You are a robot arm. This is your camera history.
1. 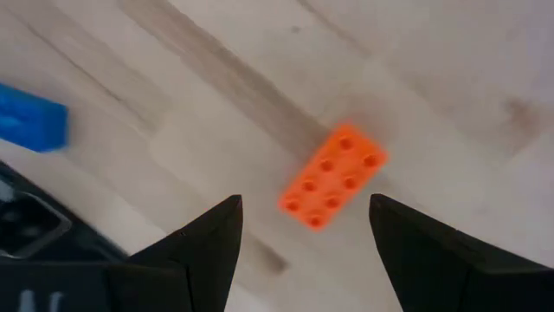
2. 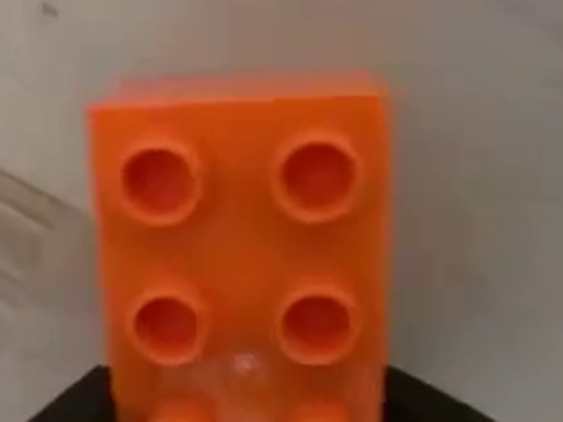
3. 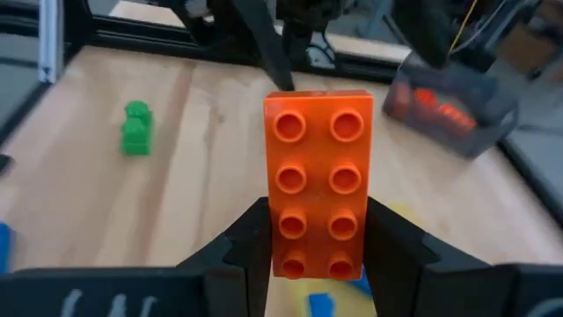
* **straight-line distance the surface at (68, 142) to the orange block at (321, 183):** 370 millimeters
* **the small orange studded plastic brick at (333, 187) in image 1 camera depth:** 162 millimeters
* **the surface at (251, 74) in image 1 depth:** 172 millimeters
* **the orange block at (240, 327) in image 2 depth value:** 86 millimeters
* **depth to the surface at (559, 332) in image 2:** 107 millimeters
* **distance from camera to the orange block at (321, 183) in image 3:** 89 millimeters
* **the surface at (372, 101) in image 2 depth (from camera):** 81 millimeters
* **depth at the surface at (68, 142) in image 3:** 340 millimeters
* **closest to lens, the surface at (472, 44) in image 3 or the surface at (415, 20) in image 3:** the surface at (415, 20) in image 3
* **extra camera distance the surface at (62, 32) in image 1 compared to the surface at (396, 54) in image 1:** 33 millimeters
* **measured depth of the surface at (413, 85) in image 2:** 98 millimeters
